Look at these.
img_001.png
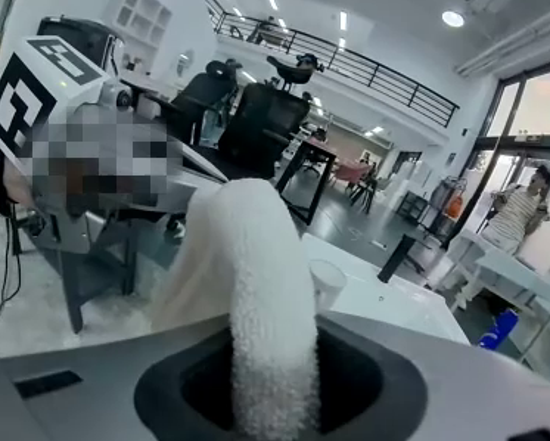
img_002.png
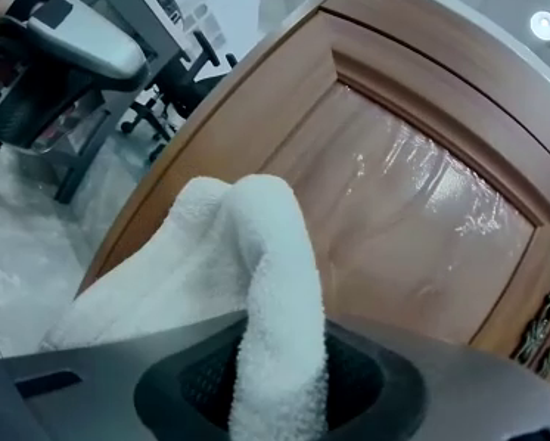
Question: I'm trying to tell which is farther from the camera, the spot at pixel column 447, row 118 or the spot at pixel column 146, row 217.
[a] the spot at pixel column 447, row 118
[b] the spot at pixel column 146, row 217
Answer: [b]

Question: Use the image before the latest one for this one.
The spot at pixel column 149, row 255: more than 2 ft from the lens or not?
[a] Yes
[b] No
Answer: [a]

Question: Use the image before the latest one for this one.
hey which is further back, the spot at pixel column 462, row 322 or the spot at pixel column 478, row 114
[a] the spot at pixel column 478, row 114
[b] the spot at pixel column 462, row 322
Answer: [a]

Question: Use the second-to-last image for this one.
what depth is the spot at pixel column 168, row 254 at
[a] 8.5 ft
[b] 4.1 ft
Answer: [b]

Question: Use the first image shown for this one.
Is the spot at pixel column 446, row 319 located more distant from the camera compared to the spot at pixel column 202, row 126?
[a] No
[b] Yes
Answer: [a]

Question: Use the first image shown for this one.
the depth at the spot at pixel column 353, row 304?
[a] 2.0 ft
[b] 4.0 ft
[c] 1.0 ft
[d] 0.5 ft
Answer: [a]

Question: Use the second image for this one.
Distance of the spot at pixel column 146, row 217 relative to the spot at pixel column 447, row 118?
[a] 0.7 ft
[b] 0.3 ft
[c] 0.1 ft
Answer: [a]

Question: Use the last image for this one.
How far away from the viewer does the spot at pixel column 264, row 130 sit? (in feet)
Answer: 0.4 ft

